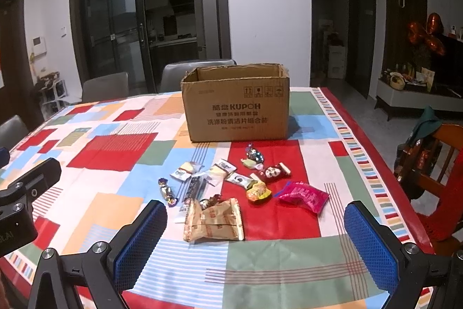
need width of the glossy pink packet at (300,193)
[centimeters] ~3.8 centimeters.
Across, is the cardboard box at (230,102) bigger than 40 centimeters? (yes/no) No.
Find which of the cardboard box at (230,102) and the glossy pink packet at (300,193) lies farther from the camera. The cardboard box.
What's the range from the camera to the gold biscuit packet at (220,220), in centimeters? ~28.1 centimeters.
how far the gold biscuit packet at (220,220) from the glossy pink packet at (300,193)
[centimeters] ~12.8 centimeters.
